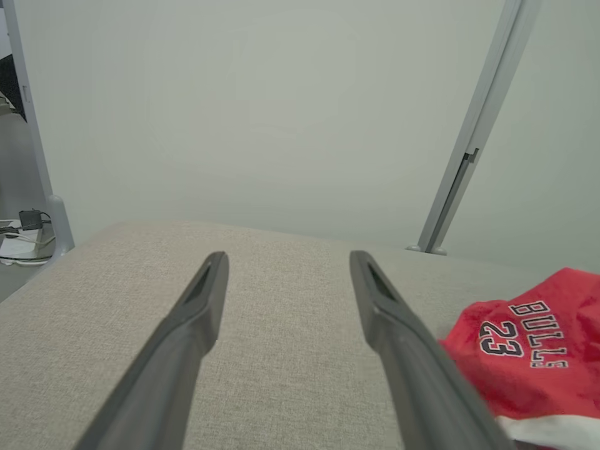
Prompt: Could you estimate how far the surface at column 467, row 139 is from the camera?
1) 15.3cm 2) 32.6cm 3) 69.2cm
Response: 3

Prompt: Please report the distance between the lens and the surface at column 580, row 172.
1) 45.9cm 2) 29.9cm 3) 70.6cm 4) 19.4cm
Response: 3

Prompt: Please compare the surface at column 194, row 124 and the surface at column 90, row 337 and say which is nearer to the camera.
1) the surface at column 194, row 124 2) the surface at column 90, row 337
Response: 2

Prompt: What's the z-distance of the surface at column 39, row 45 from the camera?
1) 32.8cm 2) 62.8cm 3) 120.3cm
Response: 2

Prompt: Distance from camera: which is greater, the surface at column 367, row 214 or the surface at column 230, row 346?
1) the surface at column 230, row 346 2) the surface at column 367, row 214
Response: 2

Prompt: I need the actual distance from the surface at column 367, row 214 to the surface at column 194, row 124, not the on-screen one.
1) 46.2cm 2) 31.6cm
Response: 1

